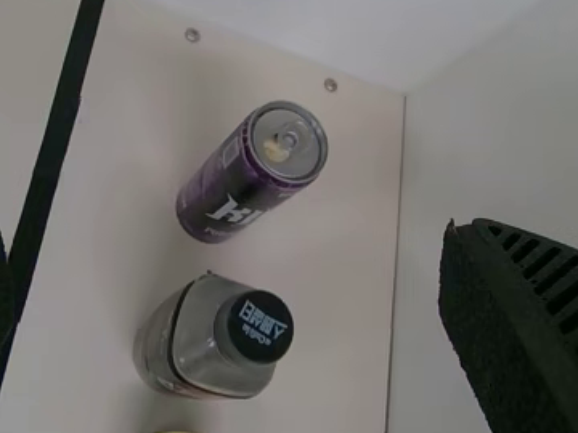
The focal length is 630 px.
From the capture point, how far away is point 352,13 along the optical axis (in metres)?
0.54

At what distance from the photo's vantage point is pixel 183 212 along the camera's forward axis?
1.588 feet

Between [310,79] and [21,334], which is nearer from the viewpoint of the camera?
[21,334]

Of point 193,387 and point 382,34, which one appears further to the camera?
point 382,34

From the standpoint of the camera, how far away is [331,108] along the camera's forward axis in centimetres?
59.8

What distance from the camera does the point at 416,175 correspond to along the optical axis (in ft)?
1.92

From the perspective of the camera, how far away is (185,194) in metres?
0.48

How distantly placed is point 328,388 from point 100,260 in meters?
0.21

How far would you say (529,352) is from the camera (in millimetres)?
81

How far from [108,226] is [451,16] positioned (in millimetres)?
329

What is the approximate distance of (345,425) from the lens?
0.52 meters

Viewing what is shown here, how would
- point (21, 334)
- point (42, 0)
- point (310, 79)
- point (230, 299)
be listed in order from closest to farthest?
point (230, 299) → point (21, 334) → point (42, 0) → point (310, 79)

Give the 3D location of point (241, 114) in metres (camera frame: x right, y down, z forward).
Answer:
(-0.042, -0.090, 0.553)

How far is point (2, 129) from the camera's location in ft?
1.51

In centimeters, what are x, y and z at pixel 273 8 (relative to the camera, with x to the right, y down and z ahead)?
(-1.3, -18.0, 54.2)

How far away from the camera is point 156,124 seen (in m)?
0.52

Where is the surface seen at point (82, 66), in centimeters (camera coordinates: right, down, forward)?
(-16.7, -12.1, 50.1)

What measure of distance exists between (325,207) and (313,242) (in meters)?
0.04

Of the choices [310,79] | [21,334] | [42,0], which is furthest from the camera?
[310,79]

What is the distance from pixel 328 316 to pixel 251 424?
0.11 m

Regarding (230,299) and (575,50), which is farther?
(575,50)

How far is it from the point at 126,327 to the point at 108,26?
0.823 ft

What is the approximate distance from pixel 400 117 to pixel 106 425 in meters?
0.39
